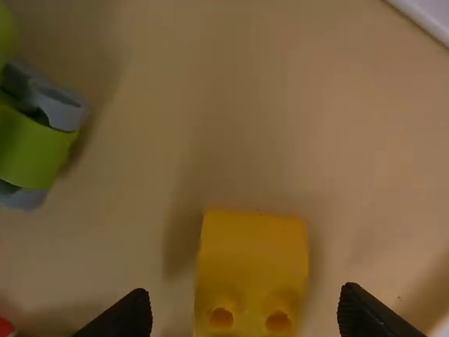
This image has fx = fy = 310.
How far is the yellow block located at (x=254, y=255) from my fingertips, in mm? Approximately 19 millimeters.
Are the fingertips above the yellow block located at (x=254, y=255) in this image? No.
